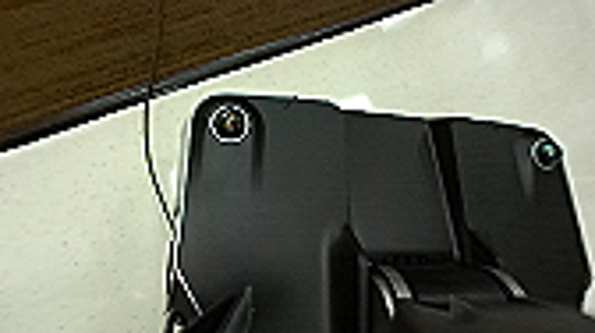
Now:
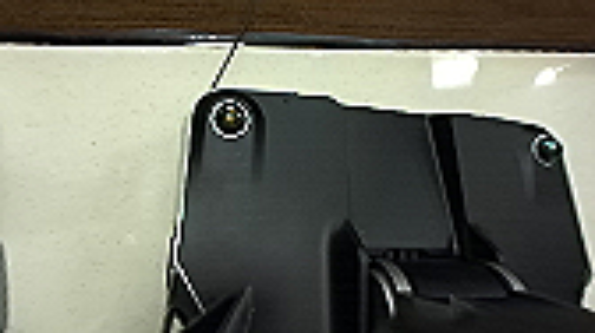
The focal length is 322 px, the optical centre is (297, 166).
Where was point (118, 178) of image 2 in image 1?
[103, 269]
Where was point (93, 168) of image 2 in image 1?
[74, 268]
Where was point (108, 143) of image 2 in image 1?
[79, 238]
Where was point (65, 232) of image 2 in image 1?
out of view
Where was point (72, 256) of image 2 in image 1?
out of view
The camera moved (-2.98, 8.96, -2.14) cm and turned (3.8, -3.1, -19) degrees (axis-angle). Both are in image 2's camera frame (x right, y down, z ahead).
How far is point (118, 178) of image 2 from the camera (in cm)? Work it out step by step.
Same point in image 1: (103, 269)
Lens distortion: small
With the camera's turn undone = (103, 269) rotated by (-3.8, 3.1, 19) degrees = (97, 223)
Parallax in y = 223 − 178 = 45 px
Pixels from centre = 223 − 166 = 57 px
Depth = (focal length × move down − pixels from centre × move ahead) ÷ parallax = (322 × 8.96 − 57 × (-2.14)) ÷ 45 = (2885.12 − (-121.98)) ÷ 45 = 3007.1 ÷ 45 = 66.8 cm
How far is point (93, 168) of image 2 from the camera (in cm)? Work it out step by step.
Same point in image 1: (74, 268)
Lens distortion: small
With the camera's turn undone = (74, 268) rotated by (-3.8, 3.1, 19) degrees = (72, 213)
Parallax in y = 213 − 168 = 45 px
Pixels from centre = 213 − 166 = 47 px
Depth = (focal length × move down − pixels from centre × move ahead) ÷ parallax = (322 × 8.96 − 47 × (-2.14)) ÷ 45 = (2885.12 − (-100.58)) ÷ 45 = 2985.7 ÷ 45 = 66.3 cm
